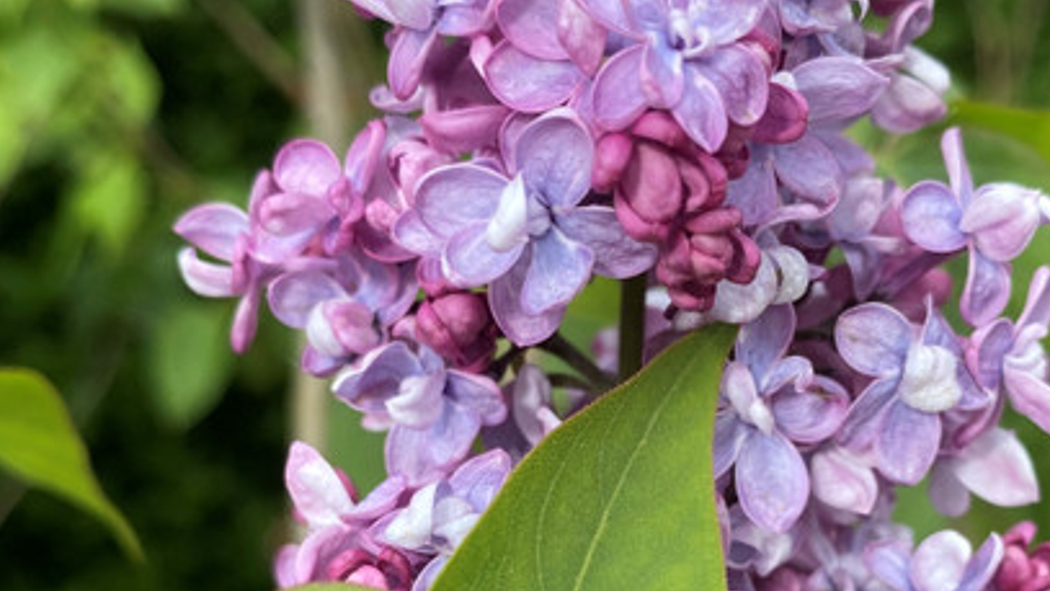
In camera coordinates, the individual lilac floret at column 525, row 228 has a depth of 0.236m.
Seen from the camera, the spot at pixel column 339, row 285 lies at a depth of 0.258m.
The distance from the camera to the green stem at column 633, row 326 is 0.257m.
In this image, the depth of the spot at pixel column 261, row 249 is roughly 0.257m.
